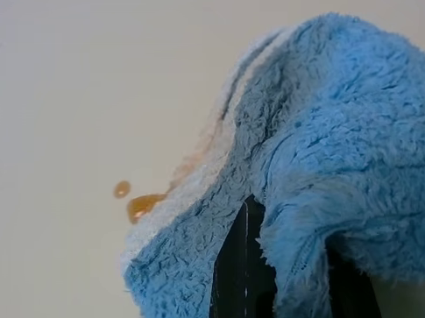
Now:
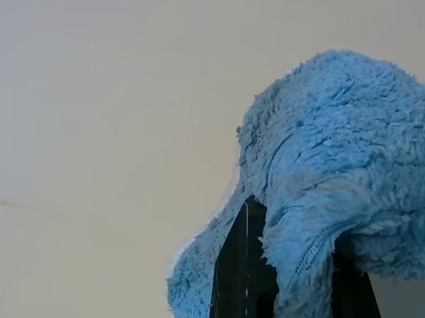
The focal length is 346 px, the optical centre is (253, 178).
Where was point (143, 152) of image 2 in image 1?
[54, 34]
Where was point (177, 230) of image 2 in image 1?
[110, 115]
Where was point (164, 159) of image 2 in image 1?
[84, 34]
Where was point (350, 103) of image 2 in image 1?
moved
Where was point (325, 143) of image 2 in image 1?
moved
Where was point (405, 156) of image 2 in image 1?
moved
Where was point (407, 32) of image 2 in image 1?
out of view
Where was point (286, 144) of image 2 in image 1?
moved
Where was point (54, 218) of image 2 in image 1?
out of view
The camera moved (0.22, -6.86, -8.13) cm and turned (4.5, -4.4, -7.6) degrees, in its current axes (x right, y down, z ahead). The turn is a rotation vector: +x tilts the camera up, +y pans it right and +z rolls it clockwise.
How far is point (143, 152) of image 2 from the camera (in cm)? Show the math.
In image 1: (54, 34)
Lens distortion: small
Corrected for the turn = (54, 34) rotated by (-4.5, 4.4, 7.6) degrees = (111, 48)
Shift in y = 48 − 152 = -104 px
Pixels from centre = 48 − 178 = -130 px
Depth = (focal length × move down − pixels from centre × move ahead) ÷ shift = (346 × (-6.86) − (-130) × (-8.13)) ÷ (-104) = (-2373.56 − 1056.9) ÷ (-104) = -3430.46 ÷ (-104) = 33.0 cm
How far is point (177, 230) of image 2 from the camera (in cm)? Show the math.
In image 1: (110, 115)
Lens distortion: small
Corrected for the turn = (110, 115) rotated by (-4.5, 4.4, 7.6) degrees = (149, 128)
Shift in y = 128 − 230 = -102 px
Pixels from centre = 128 − 178 = -50 px
Depth = (focal length × move down − pixels from centre × move ahead) ÷ shift = (346 × (-6.86) − (-50) × (-8.13)) ÷ (-102) = (-2373.56 − 406.5) ÷ (-102) = -2780.06 ÷ (-102) = 27.3 cm
